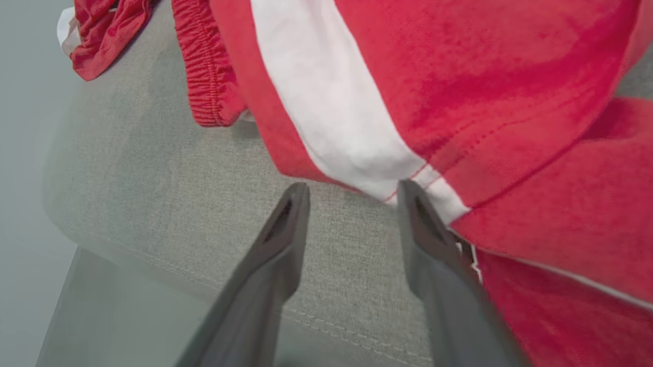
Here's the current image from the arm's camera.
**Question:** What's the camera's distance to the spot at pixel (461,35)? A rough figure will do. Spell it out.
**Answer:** eighty-six millimetres

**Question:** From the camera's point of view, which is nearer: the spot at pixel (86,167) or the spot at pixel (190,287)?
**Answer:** the spot at pixel (190,287)

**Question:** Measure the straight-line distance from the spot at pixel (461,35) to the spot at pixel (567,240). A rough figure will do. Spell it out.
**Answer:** fifty-four millimetres

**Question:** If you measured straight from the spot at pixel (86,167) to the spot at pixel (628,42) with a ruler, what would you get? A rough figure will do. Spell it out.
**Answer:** four hundred forty-one millimetres

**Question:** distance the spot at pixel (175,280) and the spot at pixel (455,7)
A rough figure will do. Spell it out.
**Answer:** two hundred forty-six millimetres

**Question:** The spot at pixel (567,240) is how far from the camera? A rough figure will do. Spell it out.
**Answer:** seventy-five millimetres

